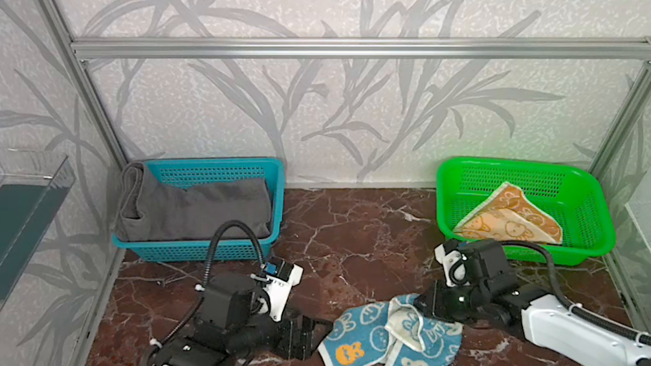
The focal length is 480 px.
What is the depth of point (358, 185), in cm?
128.1
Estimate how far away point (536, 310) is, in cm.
62.8
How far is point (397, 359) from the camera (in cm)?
92.0
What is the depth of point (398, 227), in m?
1.16
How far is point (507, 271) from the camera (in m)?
0.72
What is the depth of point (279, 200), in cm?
106.4
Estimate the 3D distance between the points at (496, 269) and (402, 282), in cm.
35.6
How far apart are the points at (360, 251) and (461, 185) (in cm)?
32.6
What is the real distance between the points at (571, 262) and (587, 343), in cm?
59.2
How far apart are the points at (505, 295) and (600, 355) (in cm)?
16.1
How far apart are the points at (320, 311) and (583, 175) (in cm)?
71.3
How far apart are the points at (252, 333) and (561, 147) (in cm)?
92.4
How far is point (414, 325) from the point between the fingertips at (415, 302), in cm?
5.2
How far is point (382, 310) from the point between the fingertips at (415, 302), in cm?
8.4
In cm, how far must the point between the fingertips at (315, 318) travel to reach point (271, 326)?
11.4
